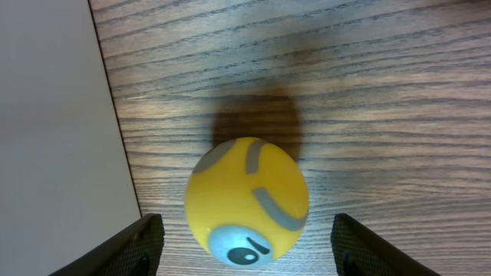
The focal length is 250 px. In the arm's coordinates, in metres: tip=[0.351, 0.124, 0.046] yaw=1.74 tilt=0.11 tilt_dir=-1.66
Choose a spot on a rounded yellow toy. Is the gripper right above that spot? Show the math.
Rounded yellow toy: at (248, 192)
Going straight down, the gripper lands at: (242, 228)
Error right in the image ≈ 0.001 m
Error up in the image ≈ 0.013 m
Image right, in the arm's axes = (cos(yaw), sin(yaw)) = (cos(1.74), sin(1.74)) = (-0.168, 0.986)
Image up, in the arm's axes = (-sin(yaw), cos(yaw)) = (-0.986, -0.168)
Move = error right * image right + error up * image up = 0.001 * (-0.168, 0.986) + 0.013 * (-0.986, -0.168) = (-0.013, -0.001) m
Target = tip + move = (0.351, 0.124) + (-0.013, -0.001) = (0.338, 0.123) m
Length of the move = sqrt((-0.013)^2 + (-0.001)^2) = 0.013 m
Lined up (within 0.02 m)? 0.013 < 0.02, so yes
